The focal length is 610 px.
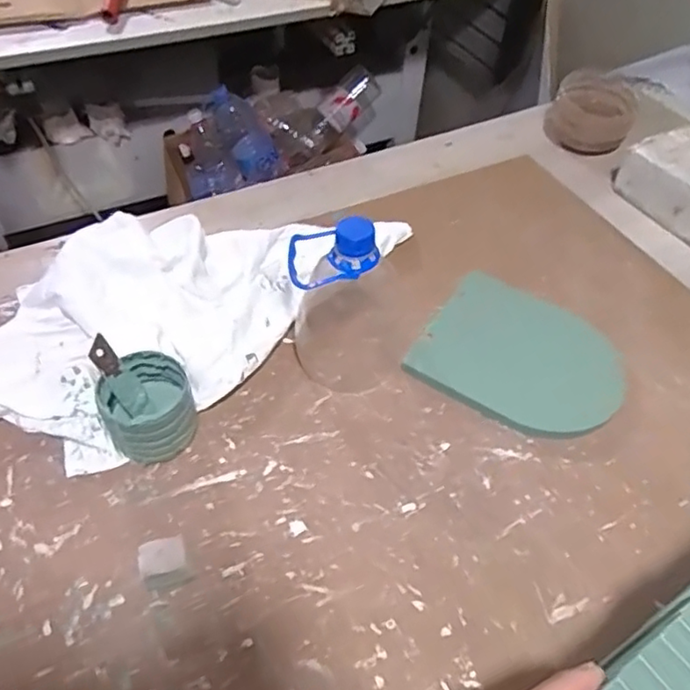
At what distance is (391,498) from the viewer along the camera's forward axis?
1.515 ft

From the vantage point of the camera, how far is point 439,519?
17.79 inches

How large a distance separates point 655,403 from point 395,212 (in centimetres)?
32.5

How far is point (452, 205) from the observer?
0.693 m

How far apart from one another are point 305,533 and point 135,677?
140 mm

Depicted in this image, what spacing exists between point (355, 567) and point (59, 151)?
1446 millimetres

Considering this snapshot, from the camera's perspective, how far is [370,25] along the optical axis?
159.2 cm

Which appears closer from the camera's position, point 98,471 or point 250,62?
point 98,471

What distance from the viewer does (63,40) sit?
1.036m

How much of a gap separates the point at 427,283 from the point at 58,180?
1.291 m

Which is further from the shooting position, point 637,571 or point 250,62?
point 250,62

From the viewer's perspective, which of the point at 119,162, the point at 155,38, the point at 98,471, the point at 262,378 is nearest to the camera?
the point at 98,471

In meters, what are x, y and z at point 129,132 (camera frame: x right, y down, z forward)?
(-0.542, -0.533, 1.527)

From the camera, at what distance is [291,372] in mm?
537

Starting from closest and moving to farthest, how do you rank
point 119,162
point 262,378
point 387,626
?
point 387,626 → point 262,378 → point 119,162

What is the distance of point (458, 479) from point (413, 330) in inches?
6.02

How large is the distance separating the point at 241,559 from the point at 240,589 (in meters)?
0.022

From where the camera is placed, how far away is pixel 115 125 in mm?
1509

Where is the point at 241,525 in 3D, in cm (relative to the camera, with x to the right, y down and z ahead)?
(-7.6, 13.3, 44.6)

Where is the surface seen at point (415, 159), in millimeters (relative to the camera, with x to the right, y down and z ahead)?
(88, -231, 757)

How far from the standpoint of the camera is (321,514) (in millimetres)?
453

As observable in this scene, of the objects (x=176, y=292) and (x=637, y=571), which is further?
(x=176, y=292)

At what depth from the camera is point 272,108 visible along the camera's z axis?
1.583 metres
